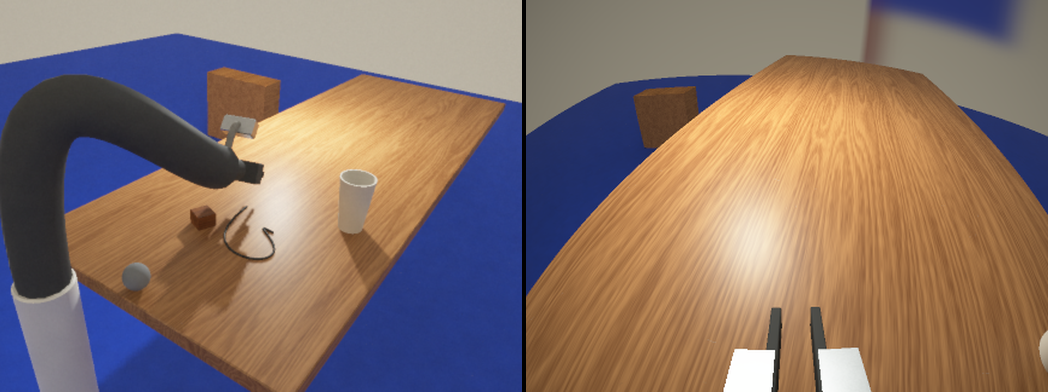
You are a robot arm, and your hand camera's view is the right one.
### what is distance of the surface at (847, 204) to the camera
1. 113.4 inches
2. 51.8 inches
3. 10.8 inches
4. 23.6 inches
3. 10.8 inches

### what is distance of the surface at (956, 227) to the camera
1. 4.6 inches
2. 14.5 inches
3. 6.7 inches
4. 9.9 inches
4. 9.9 inches

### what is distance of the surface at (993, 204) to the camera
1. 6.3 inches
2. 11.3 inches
2. 11.3 inches

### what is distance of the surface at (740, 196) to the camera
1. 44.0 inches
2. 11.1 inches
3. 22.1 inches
2. 11.1 inches

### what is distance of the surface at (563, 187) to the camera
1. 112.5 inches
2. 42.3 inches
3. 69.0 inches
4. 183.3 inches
3. 69.0 inches

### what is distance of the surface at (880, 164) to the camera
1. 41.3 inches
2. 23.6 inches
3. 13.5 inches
3. 13.5 inches

